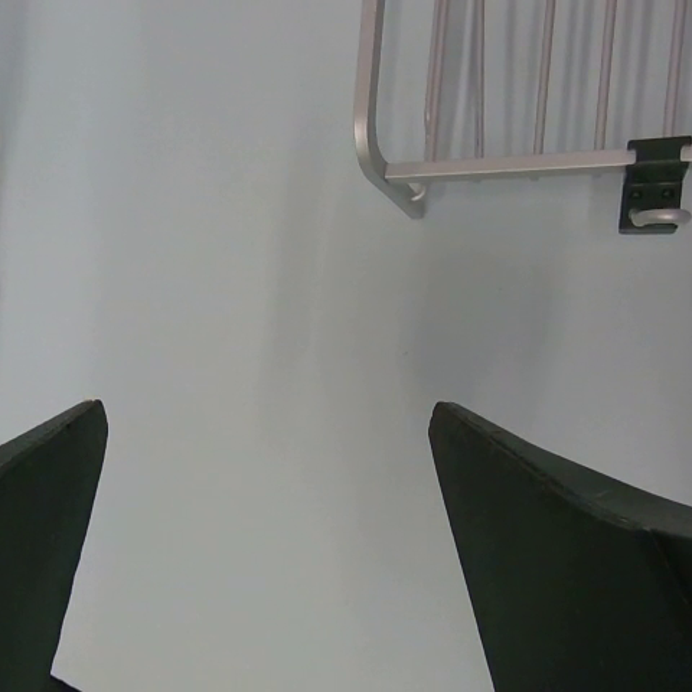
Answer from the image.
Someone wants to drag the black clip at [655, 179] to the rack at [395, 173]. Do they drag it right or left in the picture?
Left
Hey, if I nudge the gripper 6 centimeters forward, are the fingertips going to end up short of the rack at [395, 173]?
Yes
